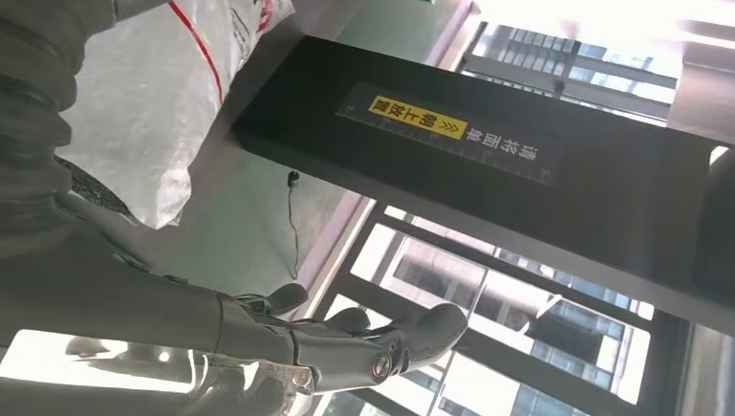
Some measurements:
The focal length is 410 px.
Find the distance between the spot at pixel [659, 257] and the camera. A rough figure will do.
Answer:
0.30 metres.
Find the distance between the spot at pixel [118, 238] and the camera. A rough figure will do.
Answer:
0.33 metres.
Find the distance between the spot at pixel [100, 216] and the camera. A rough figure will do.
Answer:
0.31 metres.
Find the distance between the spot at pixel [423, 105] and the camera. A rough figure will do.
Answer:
0.40 metres.
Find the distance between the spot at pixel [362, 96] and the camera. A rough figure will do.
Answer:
0.41 metres.
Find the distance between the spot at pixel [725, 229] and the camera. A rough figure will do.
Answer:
0.31 metres.
